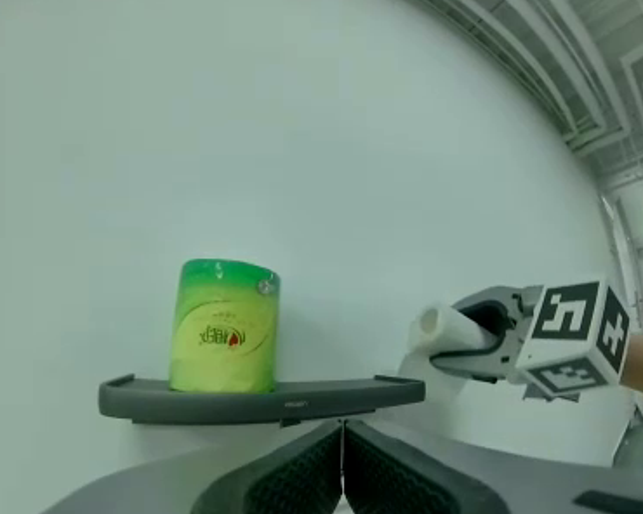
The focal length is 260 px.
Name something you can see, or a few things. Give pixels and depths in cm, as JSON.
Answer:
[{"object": "green roll", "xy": [226, 327], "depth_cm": 18.5}, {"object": "holder", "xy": [263, 403], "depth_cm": 17.1}]

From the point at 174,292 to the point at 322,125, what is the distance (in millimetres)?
327

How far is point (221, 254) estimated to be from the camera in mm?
287

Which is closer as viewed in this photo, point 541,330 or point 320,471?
point 320,471

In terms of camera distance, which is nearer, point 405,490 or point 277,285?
point 405,490

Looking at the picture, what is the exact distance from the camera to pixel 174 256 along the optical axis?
267 mm

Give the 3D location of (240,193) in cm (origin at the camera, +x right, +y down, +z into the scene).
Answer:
(-9.9, -7.9, 31.9)

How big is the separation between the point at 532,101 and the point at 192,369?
2.117 m

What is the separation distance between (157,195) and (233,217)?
3.64 inches

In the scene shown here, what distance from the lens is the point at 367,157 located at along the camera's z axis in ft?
1.398

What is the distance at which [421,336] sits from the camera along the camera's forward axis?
0.270m

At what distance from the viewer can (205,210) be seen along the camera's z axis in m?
0.295

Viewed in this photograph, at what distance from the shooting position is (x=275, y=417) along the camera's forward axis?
17.2 centimetres

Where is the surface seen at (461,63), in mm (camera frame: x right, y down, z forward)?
(515, -762, 828)

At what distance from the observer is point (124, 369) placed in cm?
21.3

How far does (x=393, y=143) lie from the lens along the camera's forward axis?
0.467 meters

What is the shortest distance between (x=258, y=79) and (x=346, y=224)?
0.281 m

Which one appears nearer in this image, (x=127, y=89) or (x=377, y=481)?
(x=377, y=481)
